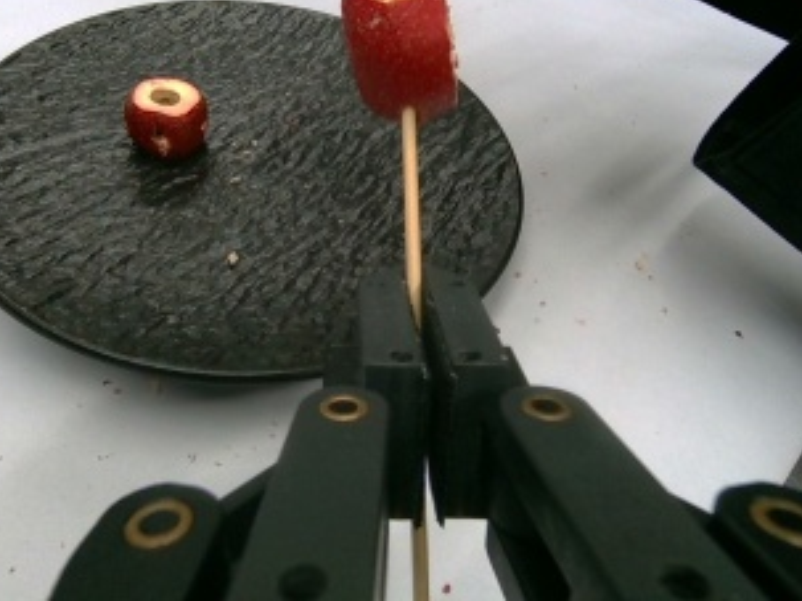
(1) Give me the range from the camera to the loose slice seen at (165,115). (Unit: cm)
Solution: 20.9 cm
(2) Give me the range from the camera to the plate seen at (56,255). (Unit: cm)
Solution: 17.6 cm
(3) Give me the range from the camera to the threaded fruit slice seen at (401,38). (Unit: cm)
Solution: 9.0 cm
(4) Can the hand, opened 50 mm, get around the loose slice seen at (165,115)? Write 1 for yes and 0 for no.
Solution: 1
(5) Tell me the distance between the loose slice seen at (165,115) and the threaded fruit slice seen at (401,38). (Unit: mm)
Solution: 143 mm
